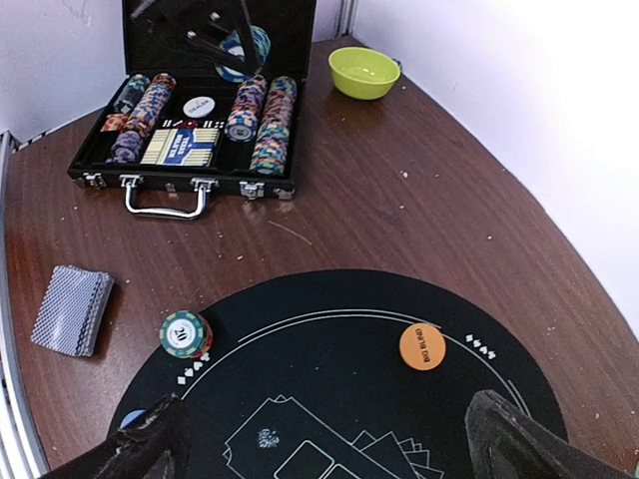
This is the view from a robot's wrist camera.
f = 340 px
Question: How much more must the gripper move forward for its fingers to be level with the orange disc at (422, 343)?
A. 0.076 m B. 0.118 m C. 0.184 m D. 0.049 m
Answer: C

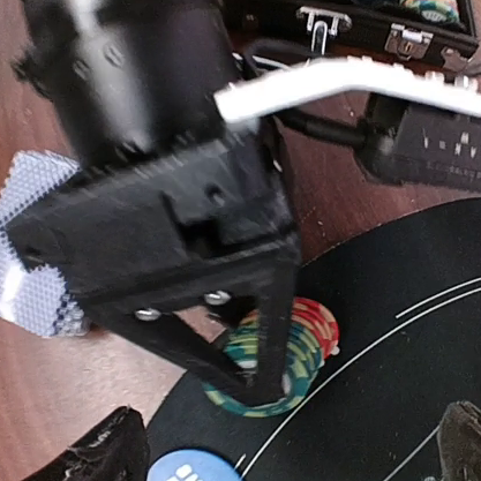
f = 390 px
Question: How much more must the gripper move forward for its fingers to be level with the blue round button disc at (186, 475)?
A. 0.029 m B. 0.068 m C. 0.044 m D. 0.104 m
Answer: A

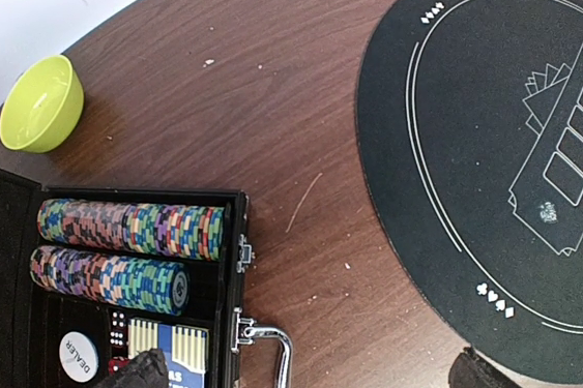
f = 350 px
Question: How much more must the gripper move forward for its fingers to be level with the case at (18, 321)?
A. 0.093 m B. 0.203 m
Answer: A

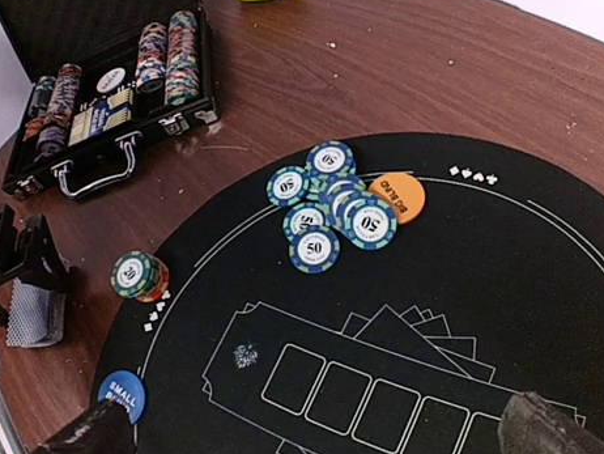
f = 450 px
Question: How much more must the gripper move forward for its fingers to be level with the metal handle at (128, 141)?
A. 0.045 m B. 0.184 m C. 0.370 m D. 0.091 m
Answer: C

